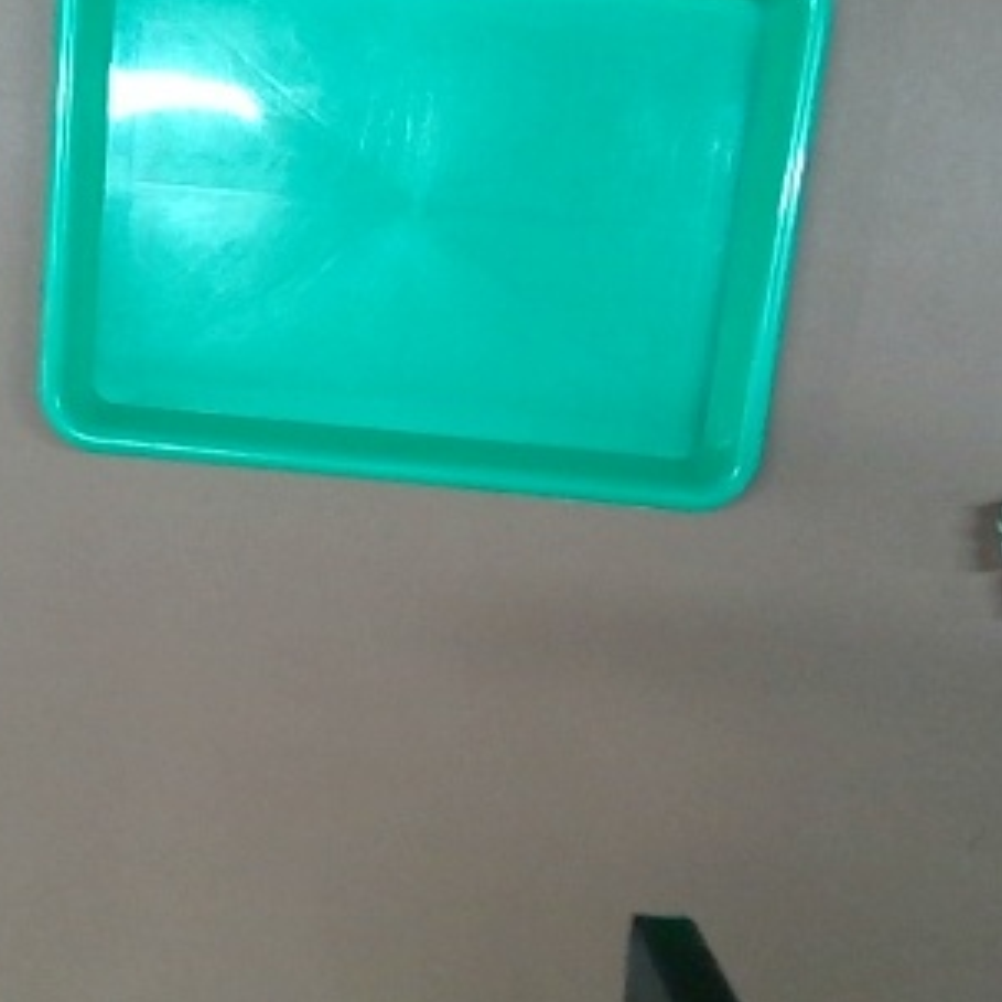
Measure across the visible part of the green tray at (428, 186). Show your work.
Real span ≈ 33.5 cm
Edge pixels: (53, 162), (790, 229)
Span in pixels = √((790 − 53)² + (229 − 162)²) = 740 px
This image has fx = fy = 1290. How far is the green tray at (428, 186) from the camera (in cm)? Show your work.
Distance from the camera = focal length × real span ÷ span in pixels = 1290 × 33.5 ÷ 740 = 58.4 cm
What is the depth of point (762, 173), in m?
0.582
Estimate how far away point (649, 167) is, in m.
0.592
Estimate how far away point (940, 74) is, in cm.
58.0
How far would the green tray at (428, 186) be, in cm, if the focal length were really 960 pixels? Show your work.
Distance from the camera = focal length × real span ÷ span in pixels = 960 × 33.5 ÷ 740 = 43.5 cm
